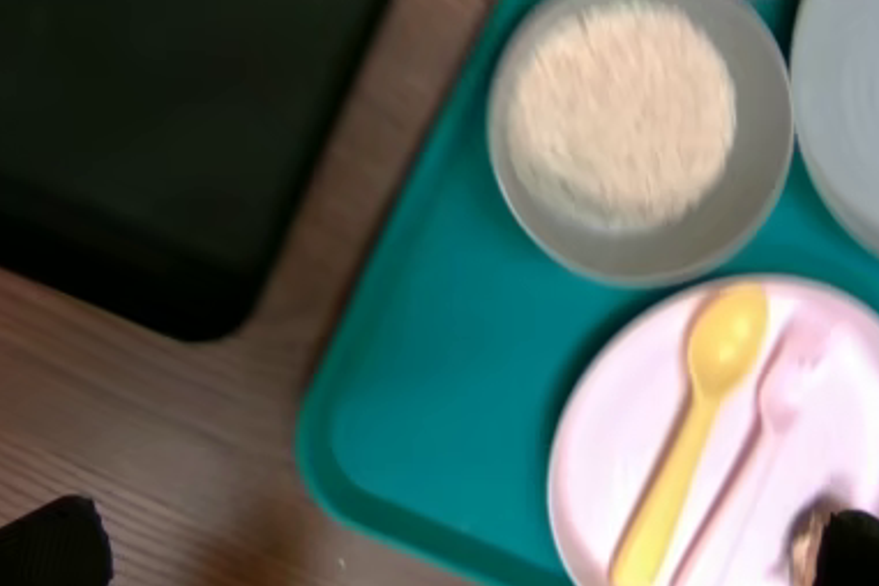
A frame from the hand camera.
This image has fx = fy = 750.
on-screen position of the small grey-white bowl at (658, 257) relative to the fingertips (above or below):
above
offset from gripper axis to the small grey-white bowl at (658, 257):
8.4 centimeters right, 6.4 centimeters down
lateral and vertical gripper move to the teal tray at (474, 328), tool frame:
0.5 centimeters right, 10.1 centimeters down
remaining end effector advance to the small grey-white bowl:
22.3 centimeters
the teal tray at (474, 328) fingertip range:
24.8 centimeters
